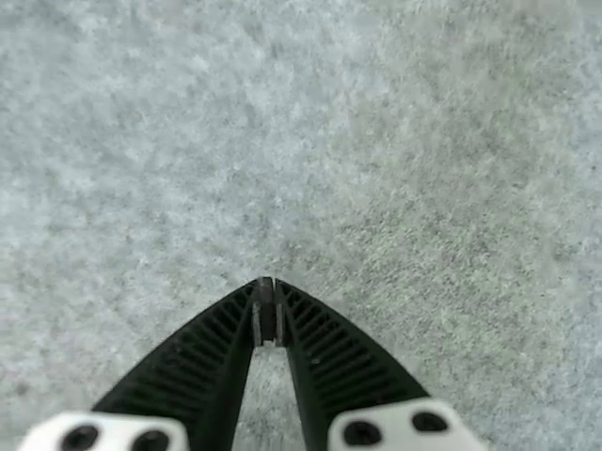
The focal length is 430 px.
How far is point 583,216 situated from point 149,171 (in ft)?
0.496

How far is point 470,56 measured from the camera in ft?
0.458

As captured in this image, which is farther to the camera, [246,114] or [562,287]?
[562,287]

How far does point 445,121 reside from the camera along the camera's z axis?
0.464 feet

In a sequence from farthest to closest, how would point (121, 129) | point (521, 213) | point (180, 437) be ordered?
point (521, 213)
point (121, 129)
point (180, 437)

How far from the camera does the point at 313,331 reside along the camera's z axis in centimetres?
10.5

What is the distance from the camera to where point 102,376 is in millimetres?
134

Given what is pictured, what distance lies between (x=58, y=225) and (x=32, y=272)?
0.053ft

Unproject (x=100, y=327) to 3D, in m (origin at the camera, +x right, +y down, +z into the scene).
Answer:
(-0.058, 0.033, 0.132)

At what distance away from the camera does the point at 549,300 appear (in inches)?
6.20

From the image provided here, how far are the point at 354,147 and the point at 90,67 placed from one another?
8.1 centimetres

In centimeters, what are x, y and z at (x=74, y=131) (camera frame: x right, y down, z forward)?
(-6.1, -2.6, 12.3)

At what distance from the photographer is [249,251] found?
0.137 meters

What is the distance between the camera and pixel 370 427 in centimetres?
7.5

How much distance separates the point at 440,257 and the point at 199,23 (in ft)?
0.354

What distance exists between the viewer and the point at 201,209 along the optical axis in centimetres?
13.2

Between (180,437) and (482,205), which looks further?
(482,205)

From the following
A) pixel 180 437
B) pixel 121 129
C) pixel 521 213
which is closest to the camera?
pixel 180 437

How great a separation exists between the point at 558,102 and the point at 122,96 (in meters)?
0.142

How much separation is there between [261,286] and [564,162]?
0.115m

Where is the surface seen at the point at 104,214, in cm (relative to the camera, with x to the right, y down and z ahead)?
(-5.5, -0.2, 12.8)

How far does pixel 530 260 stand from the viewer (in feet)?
0.506

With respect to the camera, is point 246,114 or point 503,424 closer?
point 246,114
